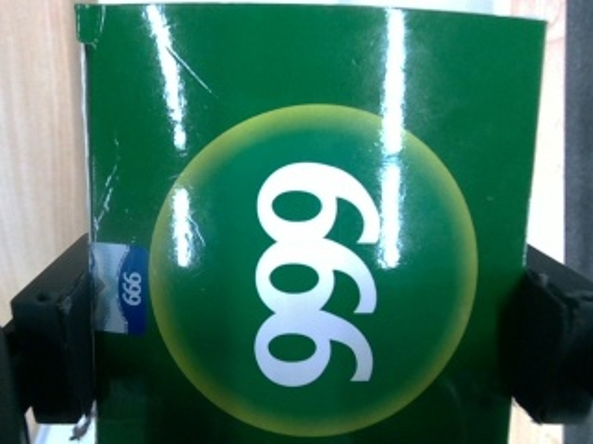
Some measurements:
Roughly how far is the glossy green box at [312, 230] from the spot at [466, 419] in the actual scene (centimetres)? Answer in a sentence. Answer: Measured in 3D, the distance from the glossy green box at [312, 230] to the spot at [466, 419] is 4.8 cm.
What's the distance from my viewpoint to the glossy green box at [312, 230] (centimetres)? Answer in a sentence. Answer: The range from the camera to the glossy green box at [312, 230] is 7.0 cm.
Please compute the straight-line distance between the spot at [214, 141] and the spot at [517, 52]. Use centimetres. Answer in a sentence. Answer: Taking depth into account, the spot at [214, 141] and the spot at [517, 52] are 5.3 cm apart.
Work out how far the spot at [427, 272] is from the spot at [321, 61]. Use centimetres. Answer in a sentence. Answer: From the spot at [427, 272] to the spot at [321, 61] it is 4.1 cm.
